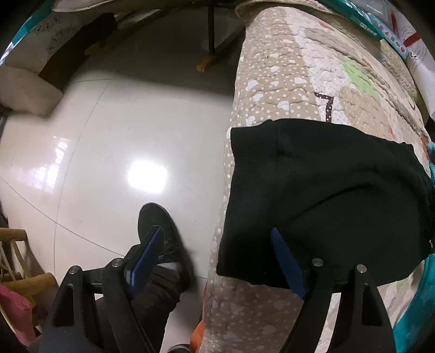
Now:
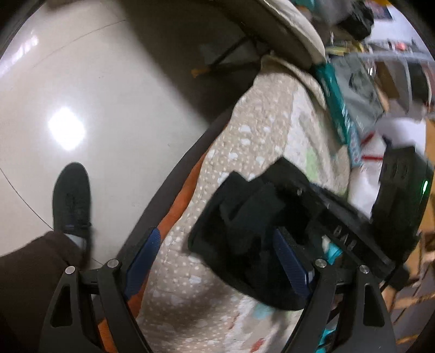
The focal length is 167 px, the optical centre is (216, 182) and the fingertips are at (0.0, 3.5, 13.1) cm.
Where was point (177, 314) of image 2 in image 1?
[239, 322]
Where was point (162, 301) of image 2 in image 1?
[221, 311]
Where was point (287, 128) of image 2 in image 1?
[297, 52]
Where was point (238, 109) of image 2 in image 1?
[240, 70]
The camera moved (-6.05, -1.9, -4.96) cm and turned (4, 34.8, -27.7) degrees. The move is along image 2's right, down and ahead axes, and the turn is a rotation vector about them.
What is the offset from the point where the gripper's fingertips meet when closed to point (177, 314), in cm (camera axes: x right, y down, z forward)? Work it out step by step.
In image 1: (239, 322)
Lens distortion: large, but it has little effect on this depth
With the camera's turn undone = (239, 322) rotated by (-4, -34.8, 27.7) degrees = (29, 350)
Parallax in x = 29 − 177 = -148 px
Pixels from centre = 29 − 216 = -187 px
Depth = (focal length × move right − pixels from centre × move ahead) / parallax = (167 × (-6.05) − (-187) × (-4.96)) / (-148) = (-1010.35 − 927.52) / (-148) = -1937.87 / (-148) = 13.1 cm
Right of the camera ≈ -4.1 cm
Down from the camera ≈ 13.7 cm
From the fingertips = (right, down, depth) − fingertips = (-4.1, 13.7, 13.1) − (0.0, 3.5, 13.1) = (-4.1, 10.2, 0.0) cm
Between the fingers? no
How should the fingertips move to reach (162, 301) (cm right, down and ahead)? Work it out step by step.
In image 1: (221, 311)
Lens distortion: large, but it has little effect on this depth
With the camera's turn undone = (221, 311) rotated by (-4, -34.8, 27.7) degrees = (4, 334)
Parallax in x = 4 − 162 = -158 px
Pixels from centre = 4 − 216 = -212 px
Depth = (focal length × move right − pixels from centre × move ahead) / parallax = (167 × (-6.05) − (-212) × (-4.96)) / (-158) = (-1010.35 − 1051.52) / (-158) = -2061.87 / (-158) = 13.0 cm
Right of the camera ≈ -5.5 cm
Down from the camera ≈ 11.9 cm
From the fingertips = (right, down, depth) − fingertips = (-5.5, 11.9, 13.0) − (0.0, 3.5, 13.1) = (-5.5, 8.4, -0.1) cm
Between the fingers? no
